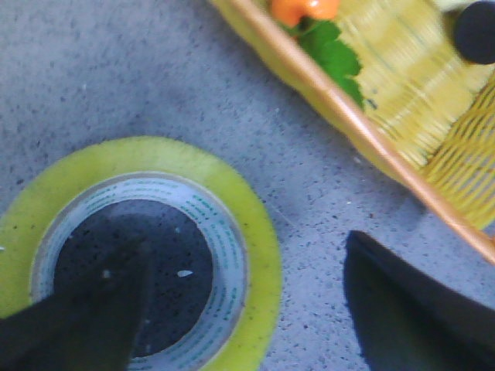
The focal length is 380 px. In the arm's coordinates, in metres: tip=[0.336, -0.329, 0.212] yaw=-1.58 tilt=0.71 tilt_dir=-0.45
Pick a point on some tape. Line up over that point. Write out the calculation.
Tape: pixel (164, 170)
Spot straight below the gripper: (183, 277)
Gap right in the picture ≈ -0.020 m
Gap up in the picture ≈ 0.043 m
Picture right, in the arm's axes = (cos(yaw), sin(yaw)) = (cos(-1.58), sin(-1.58)) = (-0.009, -1.000)
Picture up, in the arm's axes = (-sin(yaw), cos(yaw)) = (1.000, -0.009)
Move = gap right × picture right + gap up × picture up = -0.020 × (-0.009, -1.000) + 0.043 × (1.000, -0.009) = (0.043, 0.020) m
New position = tip + move = (0.336, -0.329) + (0.043, 0.020) = (0.379, -0.309) m
Length of the move = √(0.043² + 0.020²) = 0.047 m
Lined up before the move (within 0.02 m)? 0.047 ≥ 0.02, so no
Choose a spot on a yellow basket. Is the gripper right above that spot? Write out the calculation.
Yellow basket: pixel (425, 127)
Spot straight below the gripper: (183, 277)
Gap right in the picture ≈ 0.171 m
Gap up in the picture ≈ 0.110 m
Picture right, in the arm's axes = (cos(yaw), sin(yaw)) = (cos(-1.58), sin(-1.58)) = (-0.009, -1.000)
Picture up, in the arm's axes = (-sin(yaw), cos(yaw)) = (1.000, -0.009)
Move = gap right × picture right + gap up × picture up = 0.171 × (-0.009, -1.000) + 0.110 × (1.000, -0.009) = (0.108, -0.172) m
New position = tip + move = (0.336, -0.329) + (0.108, -0.172) = (0.444, -0.501) m
Length of the move = √(0.108² + (-0.172)²) = 0.203 m
Lined up (within 0.02 m)? 0.203 ≥ 0.02, so no
